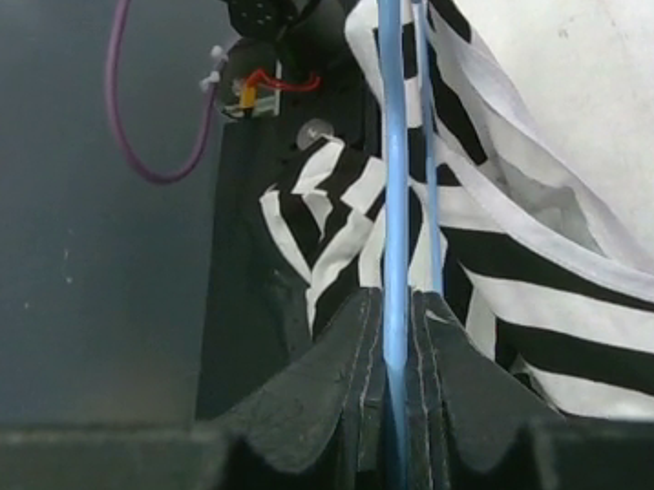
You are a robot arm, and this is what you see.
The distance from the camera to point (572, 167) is 44.9 cm.
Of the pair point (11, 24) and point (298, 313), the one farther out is point (11, 24).
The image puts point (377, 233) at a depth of 44.6 cm.
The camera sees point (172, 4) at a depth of 68.2 cm.
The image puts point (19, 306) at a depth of 61.7 cm.
